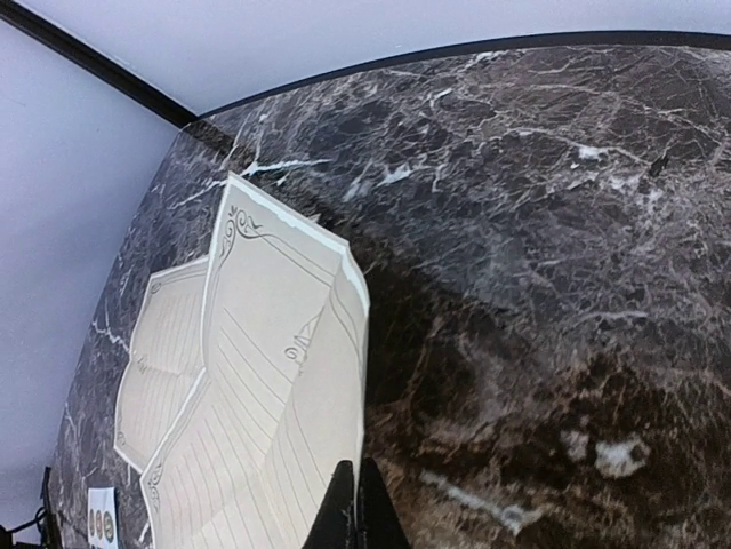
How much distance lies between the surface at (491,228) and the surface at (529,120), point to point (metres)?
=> 0.055m
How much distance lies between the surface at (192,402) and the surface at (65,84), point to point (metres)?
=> 0.579m
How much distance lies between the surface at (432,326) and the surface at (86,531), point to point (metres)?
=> 0.475m
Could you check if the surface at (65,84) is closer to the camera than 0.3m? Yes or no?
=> no
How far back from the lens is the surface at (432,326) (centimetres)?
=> 14.9cm
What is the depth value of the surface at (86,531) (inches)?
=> 12.4in
